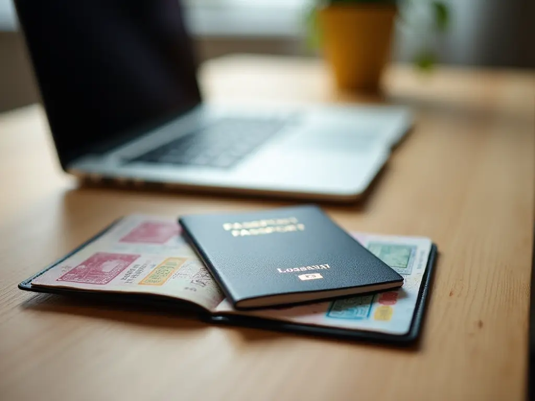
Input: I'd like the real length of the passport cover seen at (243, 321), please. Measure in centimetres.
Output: 18.8
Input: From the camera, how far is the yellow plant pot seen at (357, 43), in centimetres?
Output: 94.7
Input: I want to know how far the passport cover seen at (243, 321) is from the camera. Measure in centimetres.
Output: 42.8
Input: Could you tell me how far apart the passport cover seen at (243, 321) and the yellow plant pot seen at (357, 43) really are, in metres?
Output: 0.572
